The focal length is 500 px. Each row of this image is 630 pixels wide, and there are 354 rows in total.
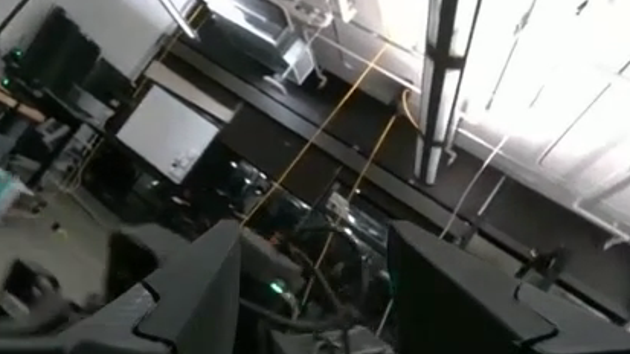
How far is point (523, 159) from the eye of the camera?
182.75 inches

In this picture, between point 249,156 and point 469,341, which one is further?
point 249,156

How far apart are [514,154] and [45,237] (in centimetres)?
406.1

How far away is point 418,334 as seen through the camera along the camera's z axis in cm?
9.1

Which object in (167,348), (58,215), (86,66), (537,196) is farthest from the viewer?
(537,196)

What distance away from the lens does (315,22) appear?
13.391 ft

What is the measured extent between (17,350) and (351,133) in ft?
17.077

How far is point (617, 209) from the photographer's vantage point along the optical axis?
4.407m

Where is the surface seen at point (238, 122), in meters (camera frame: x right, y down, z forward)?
(-0.839, -0.592, 5.323)

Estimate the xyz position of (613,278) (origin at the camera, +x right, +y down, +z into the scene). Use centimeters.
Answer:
(265.2, 90.0, 468.6)

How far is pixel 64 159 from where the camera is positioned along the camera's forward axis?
4.729 meters

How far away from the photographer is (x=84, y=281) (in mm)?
3410

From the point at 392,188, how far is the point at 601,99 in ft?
6.946

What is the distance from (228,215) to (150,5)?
2.330 meters

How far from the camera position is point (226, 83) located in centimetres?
542.6

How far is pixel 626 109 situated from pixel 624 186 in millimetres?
1015

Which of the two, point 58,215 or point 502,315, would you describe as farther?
point 58,215

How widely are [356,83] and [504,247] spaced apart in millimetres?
2171

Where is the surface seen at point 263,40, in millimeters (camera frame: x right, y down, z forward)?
(-522, -1356, 4831)

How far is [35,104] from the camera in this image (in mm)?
3367

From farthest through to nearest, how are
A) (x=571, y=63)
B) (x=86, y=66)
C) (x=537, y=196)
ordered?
(x=537, y=196) > (x=86, y=66) > (x=571, y=63)

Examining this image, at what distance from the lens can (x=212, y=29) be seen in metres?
5.469
